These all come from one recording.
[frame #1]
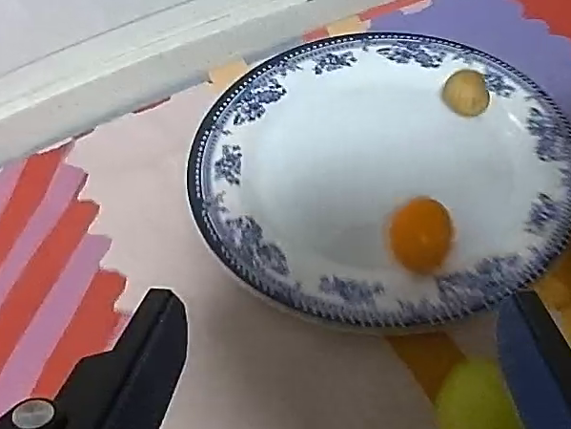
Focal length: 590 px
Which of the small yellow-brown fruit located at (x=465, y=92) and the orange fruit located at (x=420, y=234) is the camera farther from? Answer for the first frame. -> the small yellow-brown fruit
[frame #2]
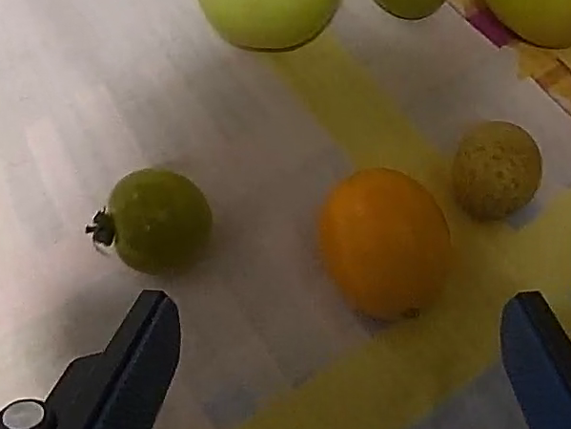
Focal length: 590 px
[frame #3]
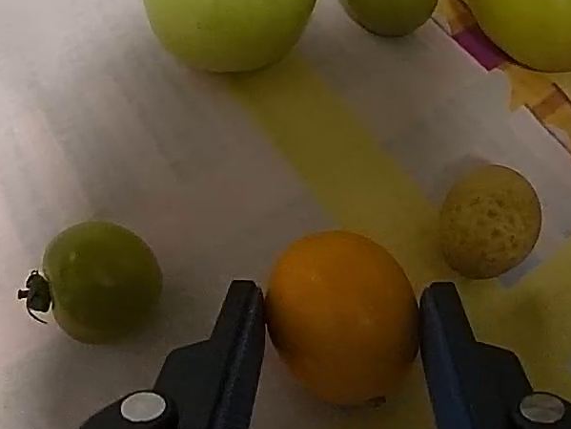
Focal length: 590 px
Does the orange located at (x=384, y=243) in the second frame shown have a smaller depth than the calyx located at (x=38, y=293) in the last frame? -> no
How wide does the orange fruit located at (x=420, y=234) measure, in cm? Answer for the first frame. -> 3.3 cm
